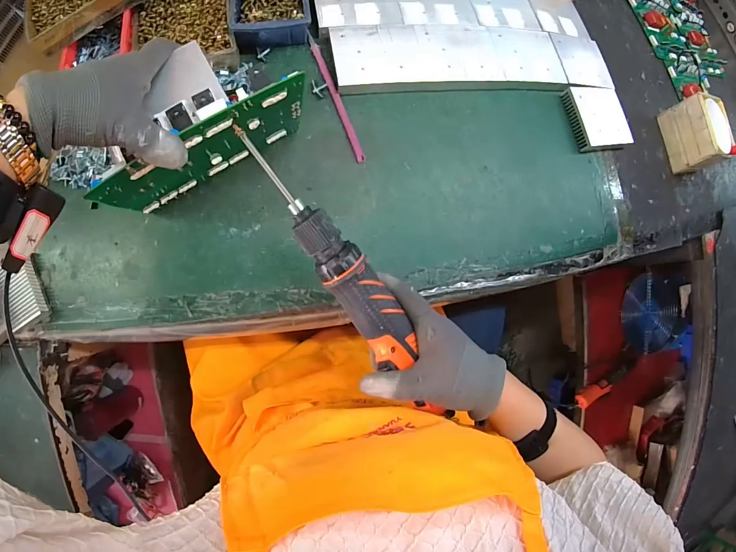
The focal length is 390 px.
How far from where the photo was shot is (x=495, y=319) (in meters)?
0.599

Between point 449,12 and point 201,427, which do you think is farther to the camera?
point 201,427

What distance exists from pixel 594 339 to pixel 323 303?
0.853m

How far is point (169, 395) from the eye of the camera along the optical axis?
2.506ft

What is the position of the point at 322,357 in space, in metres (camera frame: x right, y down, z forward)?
(-0.061, 0.116, 0.536)

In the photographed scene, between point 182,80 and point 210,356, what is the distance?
1.196ft

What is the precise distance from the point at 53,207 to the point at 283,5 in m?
0.363

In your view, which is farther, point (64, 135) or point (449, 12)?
point (449, 12)

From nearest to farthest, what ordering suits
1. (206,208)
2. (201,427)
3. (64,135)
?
(64,135)
(206,208)
(201,427)

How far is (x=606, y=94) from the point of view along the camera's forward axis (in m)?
0.440

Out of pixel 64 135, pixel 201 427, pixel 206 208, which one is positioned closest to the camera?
pixel 64 135

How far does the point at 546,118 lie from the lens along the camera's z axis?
0.449m

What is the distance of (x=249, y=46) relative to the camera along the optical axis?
1.266 ft

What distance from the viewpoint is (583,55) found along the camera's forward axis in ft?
1.428

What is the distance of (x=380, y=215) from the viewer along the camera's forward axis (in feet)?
1.348

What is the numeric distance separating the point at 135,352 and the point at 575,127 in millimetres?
924

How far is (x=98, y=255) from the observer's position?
1.191ft

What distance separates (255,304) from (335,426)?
0.150 meters

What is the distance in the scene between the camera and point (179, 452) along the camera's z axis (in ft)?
2.492

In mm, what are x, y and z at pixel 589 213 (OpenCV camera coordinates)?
(298, -70, 448)

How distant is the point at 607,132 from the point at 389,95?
31.3 cm

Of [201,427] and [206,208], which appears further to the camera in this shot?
[201,427]

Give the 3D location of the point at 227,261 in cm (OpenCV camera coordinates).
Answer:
(-14.6, -1.3, 38.6)
